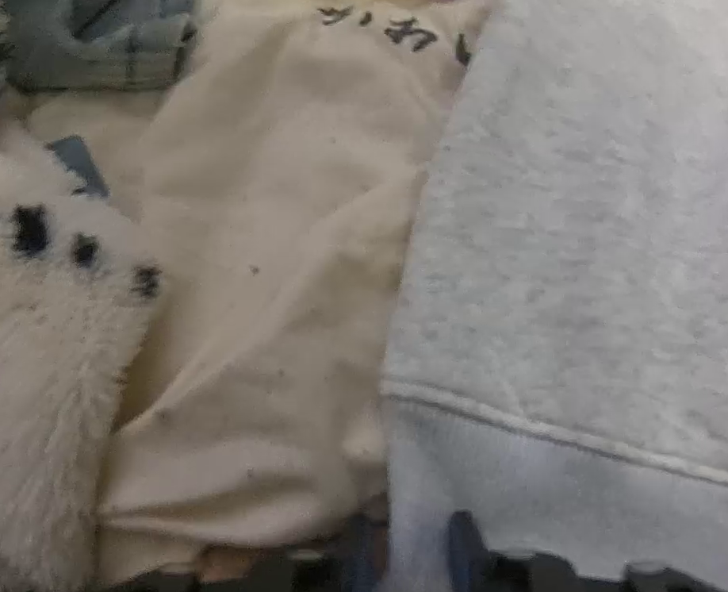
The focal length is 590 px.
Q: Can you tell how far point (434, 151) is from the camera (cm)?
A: Around 19.2 cm
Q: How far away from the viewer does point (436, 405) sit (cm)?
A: Around 15.8 cm
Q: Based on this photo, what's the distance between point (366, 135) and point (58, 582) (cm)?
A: Around 16.4 cm
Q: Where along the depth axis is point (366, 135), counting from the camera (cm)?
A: Around 19.2 cm
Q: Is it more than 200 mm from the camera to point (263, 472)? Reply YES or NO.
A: NO
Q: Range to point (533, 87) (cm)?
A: Around 19.6 cm
